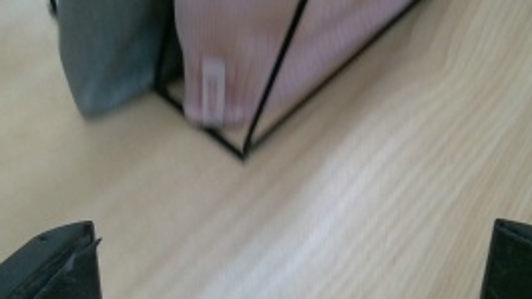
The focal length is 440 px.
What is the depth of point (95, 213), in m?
0.202
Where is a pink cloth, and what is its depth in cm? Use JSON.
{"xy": [235, 9], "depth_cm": 16.5}
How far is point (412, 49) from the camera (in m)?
0.253
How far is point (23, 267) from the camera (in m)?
0.073
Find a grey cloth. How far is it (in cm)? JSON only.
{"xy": [113, 7], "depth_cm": 18.7}
